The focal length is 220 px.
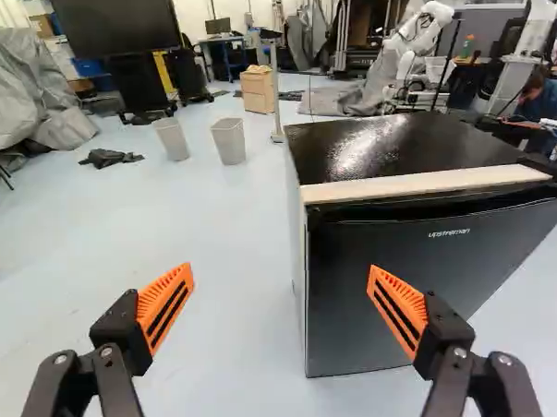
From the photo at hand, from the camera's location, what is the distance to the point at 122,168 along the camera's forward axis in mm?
2515

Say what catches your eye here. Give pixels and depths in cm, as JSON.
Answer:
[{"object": "black fridge", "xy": [375, 254], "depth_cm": 38.2}]

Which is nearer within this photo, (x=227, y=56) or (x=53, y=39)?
(x=53, y=39)

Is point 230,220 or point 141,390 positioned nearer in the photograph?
point 141,390

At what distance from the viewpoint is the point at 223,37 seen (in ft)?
18.53

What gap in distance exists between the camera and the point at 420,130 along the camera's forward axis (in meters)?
0.55

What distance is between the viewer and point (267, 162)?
7.621 feet

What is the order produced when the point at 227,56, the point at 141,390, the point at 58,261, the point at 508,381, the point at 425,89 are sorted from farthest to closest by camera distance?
1. the point at 227,56
2. the point at 425,89
3. the point at 58,261
4. the point at 141,390
5. the point at 508,381

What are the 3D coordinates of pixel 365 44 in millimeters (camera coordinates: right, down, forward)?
(1923, -3618, 4982)

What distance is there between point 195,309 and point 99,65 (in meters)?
5.32

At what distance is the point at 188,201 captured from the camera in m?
1.86

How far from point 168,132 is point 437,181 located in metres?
2.50

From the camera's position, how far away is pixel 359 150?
0.48 meters

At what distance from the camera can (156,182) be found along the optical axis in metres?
2.19

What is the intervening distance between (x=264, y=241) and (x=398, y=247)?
1.09 metres

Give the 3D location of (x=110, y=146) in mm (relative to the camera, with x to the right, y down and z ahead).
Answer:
(-2350, -866, 3157)

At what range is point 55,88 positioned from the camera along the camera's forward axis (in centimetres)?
306.4

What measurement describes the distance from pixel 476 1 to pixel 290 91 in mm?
3167
